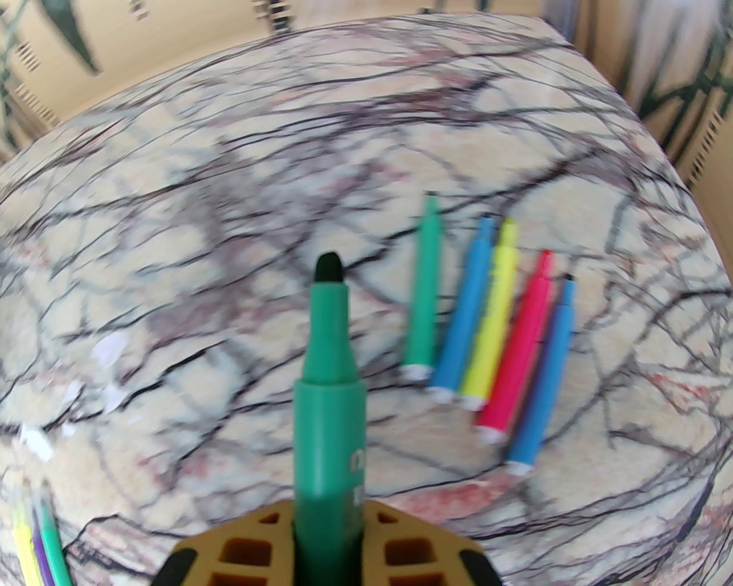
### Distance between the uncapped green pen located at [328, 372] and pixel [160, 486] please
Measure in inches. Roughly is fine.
8

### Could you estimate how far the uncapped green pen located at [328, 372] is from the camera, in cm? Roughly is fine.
7

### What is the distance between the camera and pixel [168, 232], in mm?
275

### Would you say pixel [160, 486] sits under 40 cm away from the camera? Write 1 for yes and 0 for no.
1

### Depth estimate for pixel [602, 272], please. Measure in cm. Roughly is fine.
21

